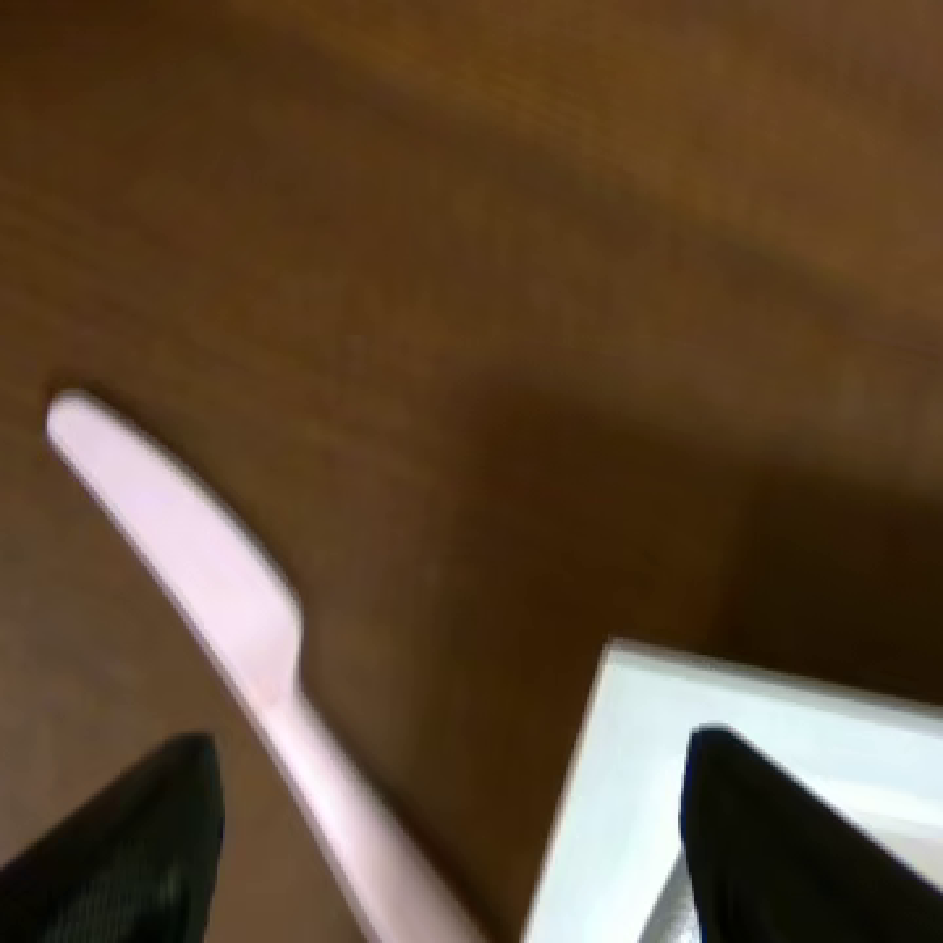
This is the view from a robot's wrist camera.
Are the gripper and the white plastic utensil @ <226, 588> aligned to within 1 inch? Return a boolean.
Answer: False
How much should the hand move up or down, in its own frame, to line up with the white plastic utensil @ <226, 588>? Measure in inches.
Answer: 1.5 inches down.
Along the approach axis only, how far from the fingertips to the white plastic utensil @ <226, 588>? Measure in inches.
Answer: 3.7 inches.
